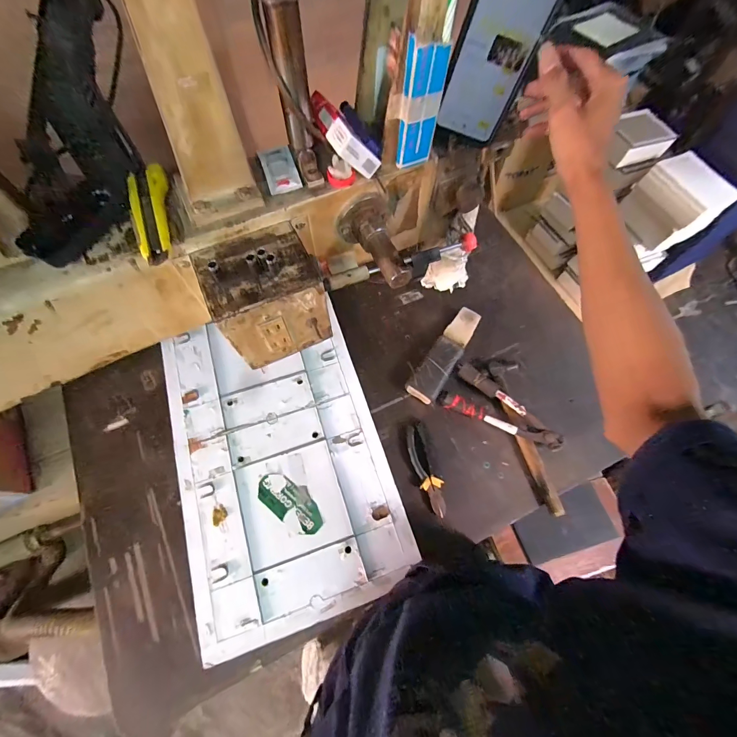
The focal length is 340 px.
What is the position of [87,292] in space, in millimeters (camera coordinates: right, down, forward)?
(-300, -81, 360)

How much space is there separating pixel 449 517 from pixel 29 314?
600mm

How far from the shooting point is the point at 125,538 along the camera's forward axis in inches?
21.13

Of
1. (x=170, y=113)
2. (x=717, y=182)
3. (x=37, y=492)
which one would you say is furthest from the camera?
(x=717, y=182)

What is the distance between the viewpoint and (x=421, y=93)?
333 mm

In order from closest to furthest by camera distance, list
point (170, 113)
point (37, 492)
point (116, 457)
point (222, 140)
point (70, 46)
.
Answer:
point (170, 113)
point (222, 140)
point (70, 46)
point (116, 457)
point (37, 492)

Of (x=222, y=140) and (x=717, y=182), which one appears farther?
(x=717, y=182)

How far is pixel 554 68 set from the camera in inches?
13.44

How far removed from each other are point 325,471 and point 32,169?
56.4cm

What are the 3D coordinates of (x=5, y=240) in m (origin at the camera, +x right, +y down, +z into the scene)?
(-0.364, -0.128, 0.339)

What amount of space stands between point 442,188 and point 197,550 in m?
0.638

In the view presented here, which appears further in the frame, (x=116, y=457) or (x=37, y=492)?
(x=37, y=492)

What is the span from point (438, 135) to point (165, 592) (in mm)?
743

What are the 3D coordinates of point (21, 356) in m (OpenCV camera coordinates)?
(-0.394, -0.014, 0.383)

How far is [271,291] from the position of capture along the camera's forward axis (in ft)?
1.159

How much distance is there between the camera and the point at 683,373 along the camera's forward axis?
0.296 meters

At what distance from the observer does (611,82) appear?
0.332 m

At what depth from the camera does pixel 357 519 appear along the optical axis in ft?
1.766

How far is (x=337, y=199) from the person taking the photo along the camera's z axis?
0.403 meters

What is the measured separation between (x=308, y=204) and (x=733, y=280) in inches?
103.02

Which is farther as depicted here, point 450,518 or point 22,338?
point 450,518

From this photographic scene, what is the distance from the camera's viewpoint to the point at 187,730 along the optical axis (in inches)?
41.81

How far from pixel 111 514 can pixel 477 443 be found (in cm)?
62.6
